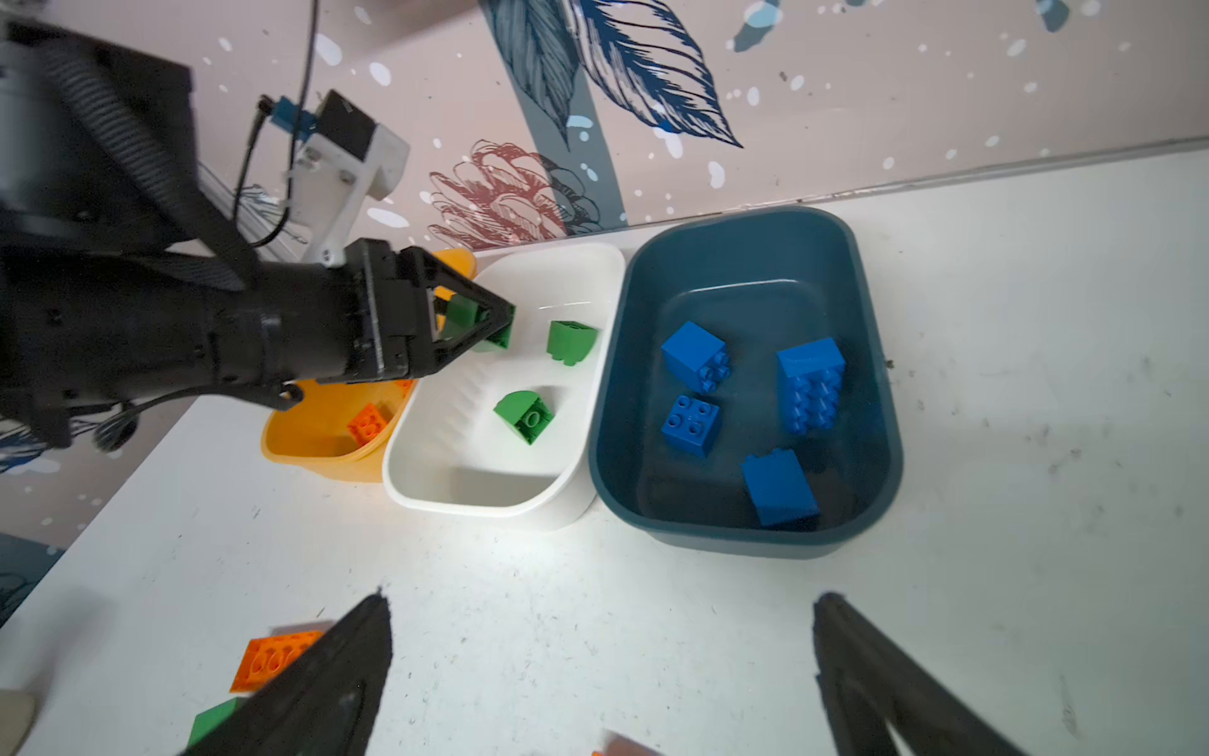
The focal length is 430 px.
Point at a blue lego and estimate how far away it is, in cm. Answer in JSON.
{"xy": [774, 476], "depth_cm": 24.6}
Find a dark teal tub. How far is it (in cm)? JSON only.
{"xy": [762, 274], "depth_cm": 36.6}
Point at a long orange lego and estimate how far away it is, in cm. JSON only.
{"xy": [271, 654], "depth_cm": 31.6}
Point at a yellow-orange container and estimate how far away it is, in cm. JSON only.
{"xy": [308, 439], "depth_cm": 41.6}
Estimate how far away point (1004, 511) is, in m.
0.230
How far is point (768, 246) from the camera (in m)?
0.349
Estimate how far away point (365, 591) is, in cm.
33.1
